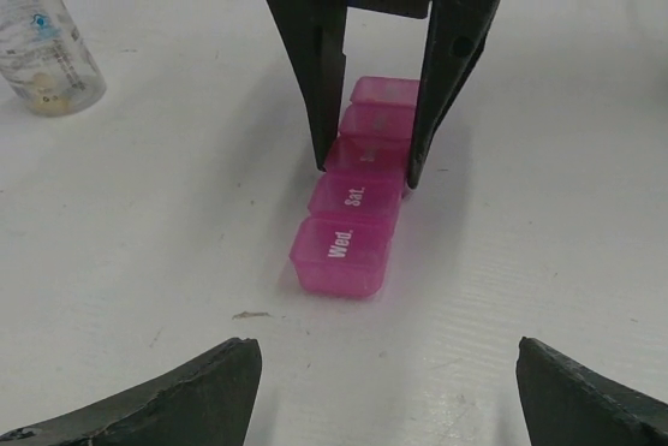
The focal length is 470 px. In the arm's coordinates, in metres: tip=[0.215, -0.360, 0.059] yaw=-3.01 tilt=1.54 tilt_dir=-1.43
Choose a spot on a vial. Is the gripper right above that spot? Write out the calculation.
Vial: pixel (49, 66)
Where the gripper would land: (389, 403)
Gap right in the picture ≈ -0.201 m
Gap up in the picture ≈ 0.192 m
Picture right, in the arm's axes = (cos(yaw), sin(yaw)) = (cos(-3.01), sin(-3.01)) = (-0.991, -0.131)
Picture up, in the arm's axes = (-sin(yaw), cos(yaw)) = (0.131, -0.991)
Move = gap right · picture right + gap up · picture up = -0.201 · (-0.991, -0.131) + 0.192 · (0.131, -0.991) = (0.224, -0.164) m
New position = tip + move = (0.215, -0.360) + (0.224, -0.164) = (0.439, -0.524) m
Length of the move = √(0.224² + (-0.164)²) = 0.278 m
Lined up (within 0.02 m)? 0.278 ≥ 0.02, so no
